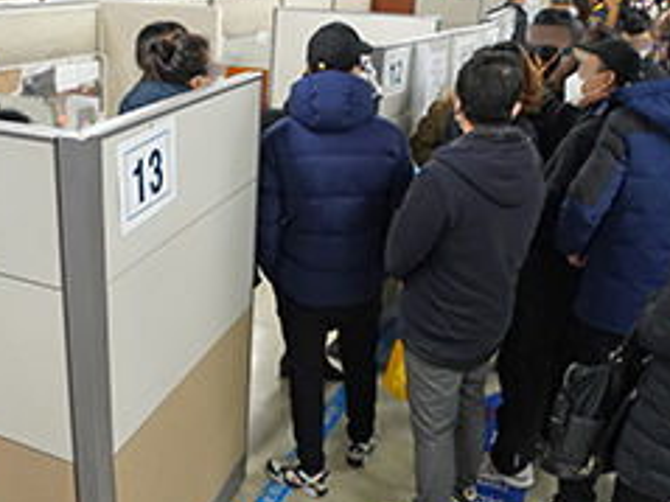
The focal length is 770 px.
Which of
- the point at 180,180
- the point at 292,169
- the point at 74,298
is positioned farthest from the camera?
the point at 292,169

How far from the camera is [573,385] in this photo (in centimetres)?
223

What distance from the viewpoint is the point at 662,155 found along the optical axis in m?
2.44

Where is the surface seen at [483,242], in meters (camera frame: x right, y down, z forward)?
(0.42, -0.02, 2.26)

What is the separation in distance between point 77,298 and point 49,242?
135mm

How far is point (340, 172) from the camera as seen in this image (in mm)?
2486

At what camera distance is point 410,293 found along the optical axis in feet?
7.98

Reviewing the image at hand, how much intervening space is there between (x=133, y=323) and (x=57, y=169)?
0.46 metres

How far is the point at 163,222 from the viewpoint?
1.92m

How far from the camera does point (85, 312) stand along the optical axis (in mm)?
1631

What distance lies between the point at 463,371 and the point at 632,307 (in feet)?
1.92

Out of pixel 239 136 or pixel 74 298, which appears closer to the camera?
pixel 74 298

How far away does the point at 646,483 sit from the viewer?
2.09 metres

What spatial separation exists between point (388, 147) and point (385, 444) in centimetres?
139

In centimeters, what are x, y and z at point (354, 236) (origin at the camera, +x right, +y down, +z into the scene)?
(5, -4, 256)

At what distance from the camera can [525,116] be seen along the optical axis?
3459 mm

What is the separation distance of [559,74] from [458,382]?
2.03 m

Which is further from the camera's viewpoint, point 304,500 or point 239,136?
point 304,500

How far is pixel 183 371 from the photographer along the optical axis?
2.18 metres

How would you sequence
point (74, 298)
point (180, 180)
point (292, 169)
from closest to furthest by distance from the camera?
point (74, 298) < point (180, 180) < point (292, 169)

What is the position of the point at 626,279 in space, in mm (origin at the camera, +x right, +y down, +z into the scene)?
(918, 95, 2547)

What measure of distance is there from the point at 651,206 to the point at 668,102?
12.2 inches
